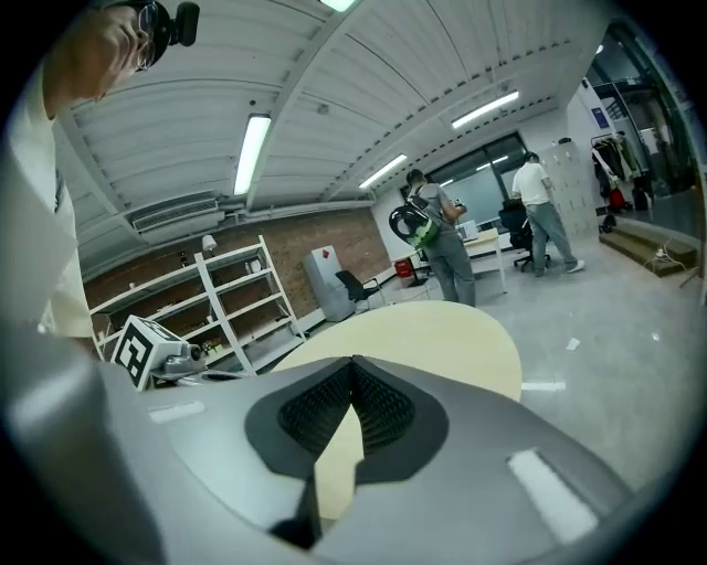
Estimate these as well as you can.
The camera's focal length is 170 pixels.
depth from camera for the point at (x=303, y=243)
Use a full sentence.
Judging by eye, the point at (x=303, y=243) is 3.60m from the camera.
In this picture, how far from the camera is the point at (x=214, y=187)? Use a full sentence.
Measured from the camera, the point at (x=214, y=187) is 1.86m away.
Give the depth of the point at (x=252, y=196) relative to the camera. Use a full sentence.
The point at (x=252, y=196) appears at a camera distance of 2.31m.
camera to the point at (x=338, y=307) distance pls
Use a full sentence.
The distance between the lens and the point at (x=338, y=307) is 3.20m.
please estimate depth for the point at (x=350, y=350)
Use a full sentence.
The point at (x=350, y=350) has a depth from the camera of 0.71m.
